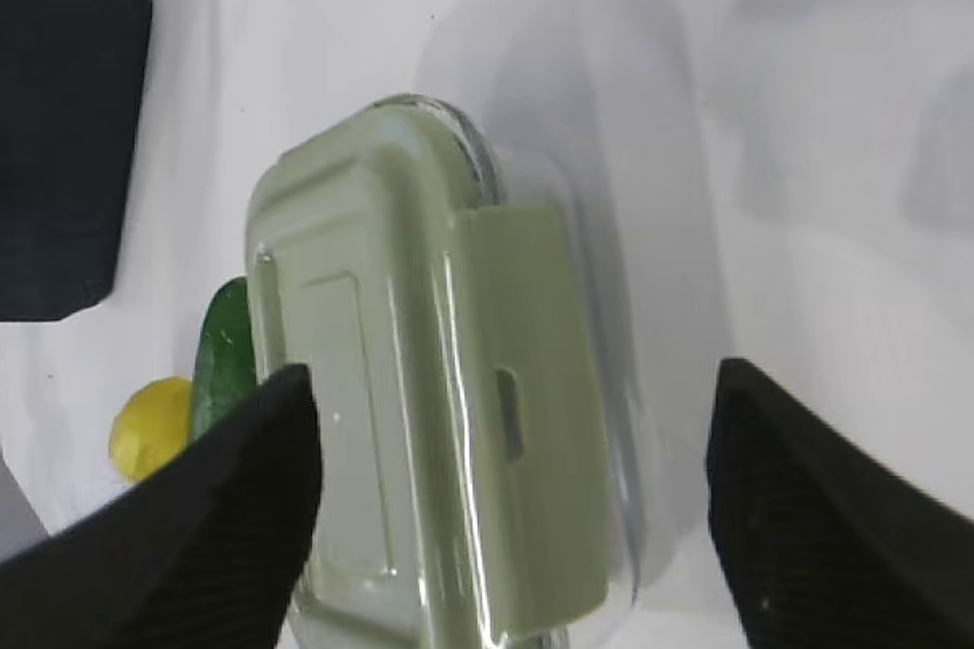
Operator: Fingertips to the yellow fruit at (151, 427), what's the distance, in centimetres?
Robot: Approximately 33.6 centimetres.
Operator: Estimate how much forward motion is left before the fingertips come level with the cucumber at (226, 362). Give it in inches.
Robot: Approximately 6.9 inches.
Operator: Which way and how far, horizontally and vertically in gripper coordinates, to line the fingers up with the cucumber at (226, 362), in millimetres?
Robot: It's 112 millimetres to the left and 101 millimetres down in the gripper's frame.
